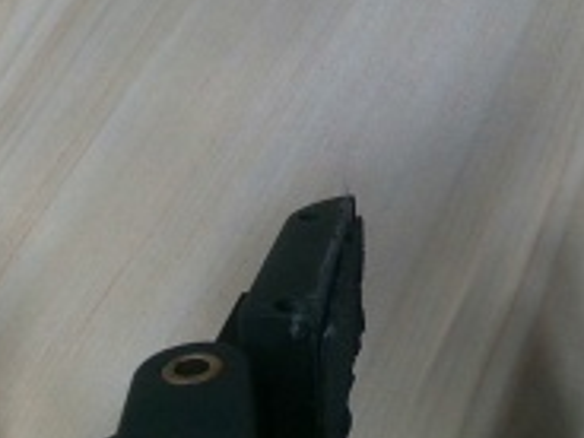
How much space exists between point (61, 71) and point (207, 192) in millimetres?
54

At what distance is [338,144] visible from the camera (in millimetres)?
154

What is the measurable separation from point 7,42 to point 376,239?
0.368 ft

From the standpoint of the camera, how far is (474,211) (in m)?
0.139

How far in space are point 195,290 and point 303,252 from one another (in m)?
0.068

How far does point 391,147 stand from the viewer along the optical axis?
5.88 inches

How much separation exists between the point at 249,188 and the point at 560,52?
0.076 m

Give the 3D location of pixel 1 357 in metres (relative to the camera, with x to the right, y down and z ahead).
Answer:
(-0.059, 0.029, 0.158)

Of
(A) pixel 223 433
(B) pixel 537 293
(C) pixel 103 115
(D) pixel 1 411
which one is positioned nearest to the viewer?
(A) pixel 223 433

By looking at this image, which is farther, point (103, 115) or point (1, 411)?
point (103, 115)

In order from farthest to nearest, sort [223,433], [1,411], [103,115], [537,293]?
1. [103,115]
2. [1,411]
3. [537,293]
4. [223,433]

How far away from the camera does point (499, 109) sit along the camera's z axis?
14.5 centimetres

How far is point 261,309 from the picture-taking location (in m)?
0.075

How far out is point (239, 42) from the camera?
17.1 centimetres

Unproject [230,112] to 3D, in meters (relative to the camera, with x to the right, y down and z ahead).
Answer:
(-0.013, -0.025, 0.165)

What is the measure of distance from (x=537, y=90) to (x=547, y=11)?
0.021 m

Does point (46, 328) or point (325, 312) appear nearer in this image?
point (325, 312)

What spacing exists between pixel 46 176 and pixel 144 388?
4.46 inches

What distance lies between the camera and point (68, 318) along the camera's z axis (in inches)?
6.16

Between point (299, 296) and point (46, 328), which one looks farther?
point (46, 328)

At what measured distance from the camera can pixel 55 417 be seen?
149 mm

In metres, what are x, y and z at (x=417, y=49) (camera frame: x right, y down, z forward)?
(0.029, -0.039, 0.157)

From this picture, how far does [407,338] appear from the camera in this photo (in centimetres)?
13.4
